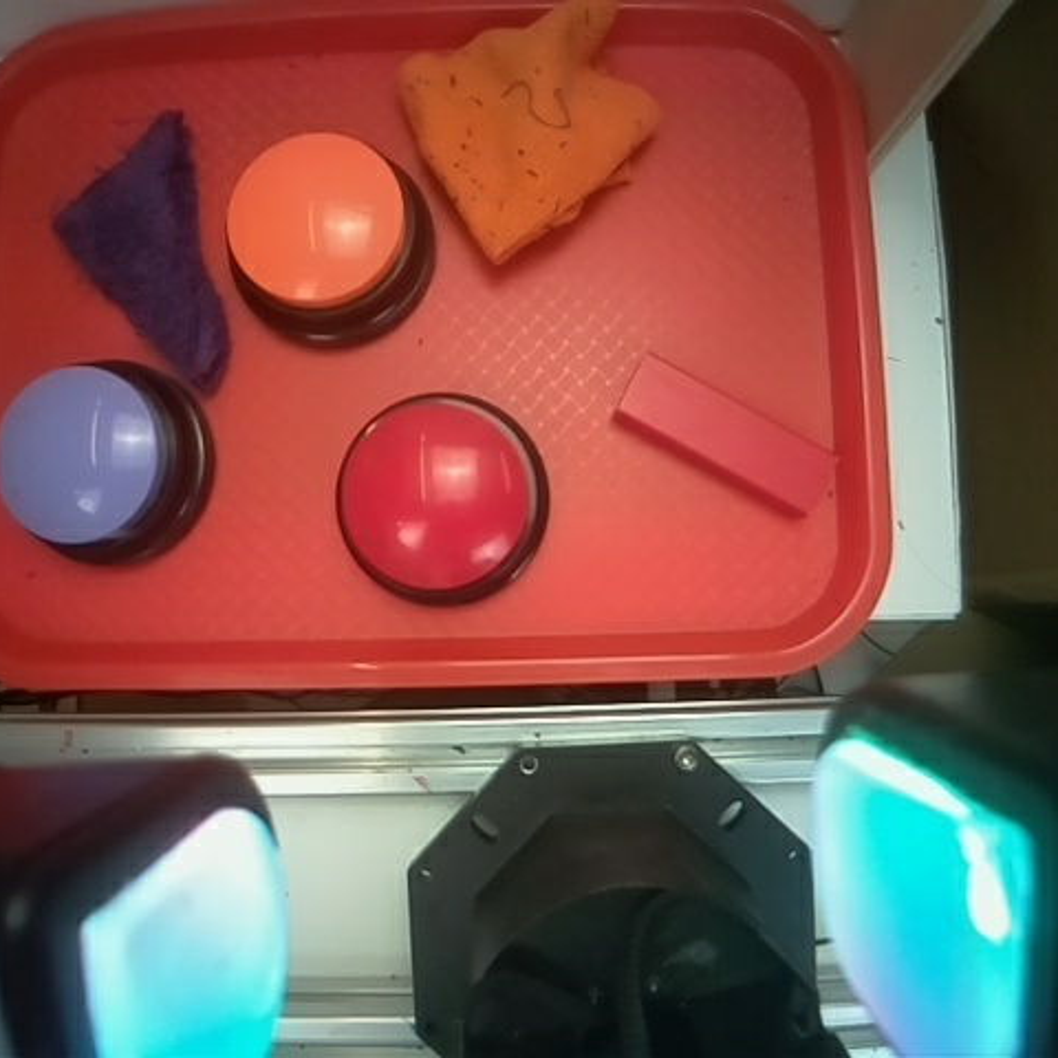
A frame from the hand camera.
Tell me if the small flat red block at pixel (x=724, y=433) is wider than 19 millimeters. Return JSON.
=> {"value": true}
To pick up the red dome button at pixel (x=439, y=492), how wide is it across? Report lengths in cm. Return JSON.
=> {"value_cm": 8.5}
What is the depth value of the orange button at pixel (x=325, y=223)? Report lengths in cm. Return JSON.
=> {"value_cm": 28.7}
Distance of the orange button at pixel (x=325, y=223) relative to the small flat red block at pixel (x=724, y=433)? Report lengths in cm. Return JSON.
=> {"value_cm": 18.2}
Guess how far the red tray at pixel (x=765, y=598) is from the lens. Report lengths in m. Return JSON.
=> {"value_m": 0.315}
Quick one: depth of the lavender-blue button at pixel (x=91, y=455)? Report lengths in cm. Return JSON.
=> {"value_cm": 28.5}
